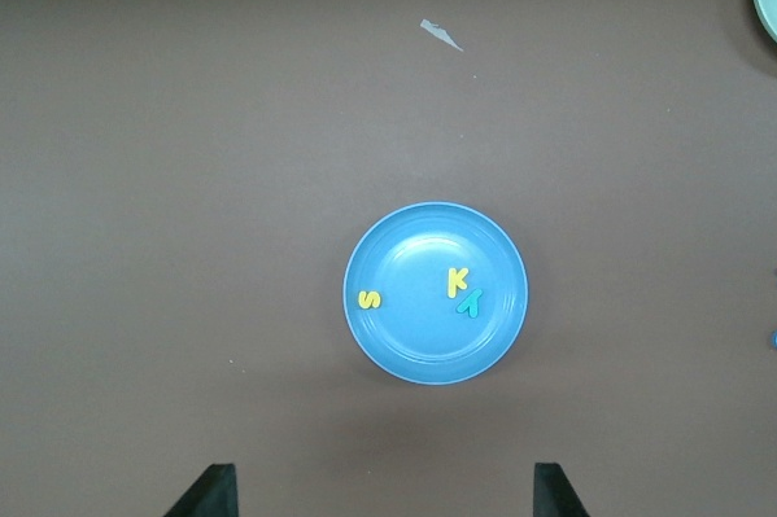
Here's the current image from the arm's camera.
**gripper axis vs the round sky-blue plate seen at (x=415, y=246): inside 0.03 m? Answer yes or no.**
No

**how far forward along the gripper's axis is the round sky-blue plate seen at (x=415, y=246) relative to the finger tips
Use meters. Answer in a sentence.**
The forward distance from the fingertips along the gripper's pointing direction to the round sky-blue plate seen at (x=415, y=246) is 0.395 m.

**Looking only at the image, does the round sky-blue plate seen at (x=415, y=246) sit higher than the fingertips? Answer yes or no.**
Yes.

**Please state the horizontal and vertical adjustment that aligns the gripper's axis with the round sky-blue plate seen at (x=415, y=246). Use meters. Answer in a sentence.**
The in-plane displacement from the gripper axis to the round sky-blue plate seen at (x=415, y=246) amounts to 0.006 m right and 0.069 m up.

